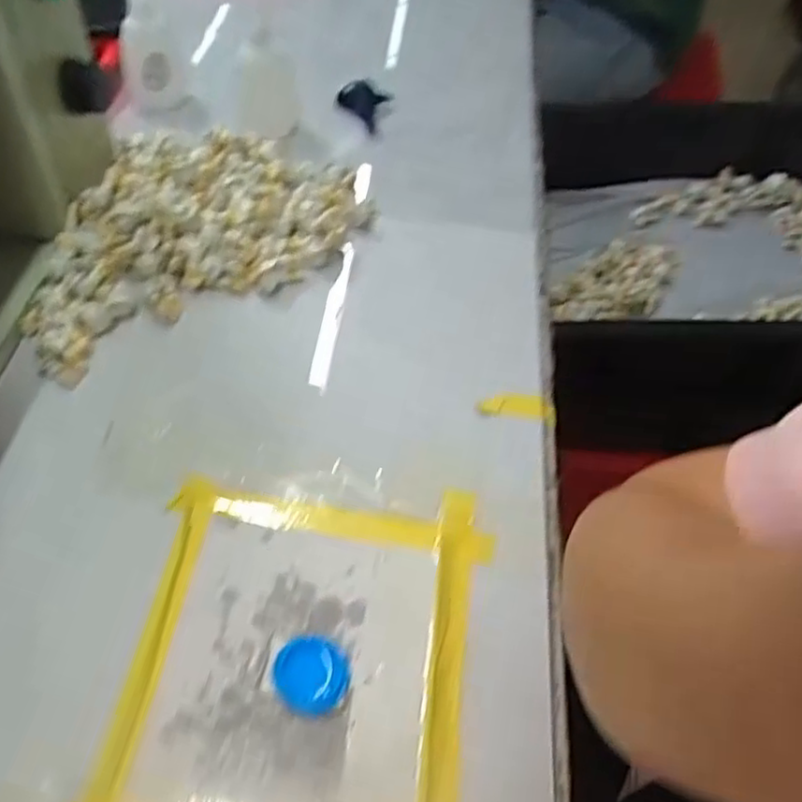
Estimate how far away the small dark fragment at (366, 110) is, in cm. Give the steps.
Edge pixels: (336, 94), (377, 130)
Physical span ~ 4.3 cm
Apparent span = sqrt((377 - 336)**2 + (130 - 94)**2) = 55 px
Focal length ~ 680 px
Depth = focal length * physical span / apparent span = 680 * 4.3 / 55 = 53.2 cm
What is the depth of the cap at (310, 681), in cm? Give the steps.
Edge pixels: (310, 634), (310, 718)
Physical span ~ 3.4 cm
Apparent span = 718 - 634 = 84 px
Depth = focal length * physical span / apparent span = 680 * 3.4 / 84 = 27.5 cm
